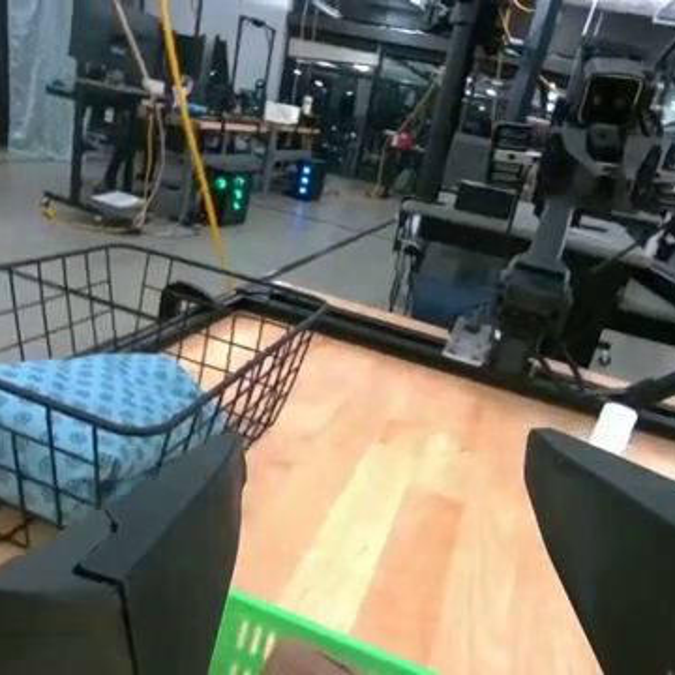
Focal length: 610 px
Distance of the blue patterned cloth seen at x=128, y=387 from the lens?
42.9 cm
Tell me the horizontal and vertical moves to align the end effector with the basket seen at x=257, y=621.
left 4.5 cm and down 16.6 cm
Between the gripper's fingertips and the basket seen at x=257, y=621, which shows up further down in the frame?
the basket seen at x=257, y=621
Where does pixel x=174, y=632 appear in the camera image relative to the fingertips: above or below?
below
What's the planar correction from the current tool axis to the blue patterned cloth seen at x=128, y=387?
left 15.5 cm and down 12.0 cm
